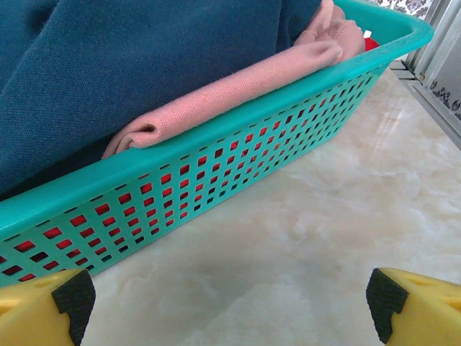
Operator: With 12 o'clock as straight ahead, which is closer to the direction of the teal basket at [90, 218] for a viewer at the camera looking where it looks: 3 o'clock or 9 o'clock?
Robot: 9 o'clock
Operator: Which way should the navy cloth at [87, 65] slide to get closer to the centre of the photo, left or right?
Robot: Right
